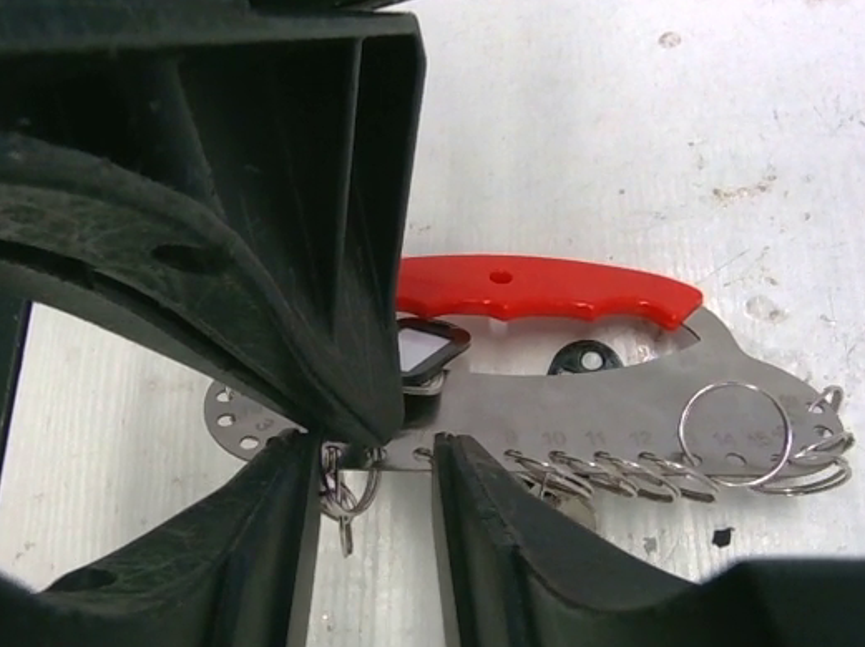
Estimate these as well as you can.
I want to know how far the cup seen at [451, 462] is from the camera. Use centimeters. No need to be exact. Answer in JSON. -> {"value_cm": null}
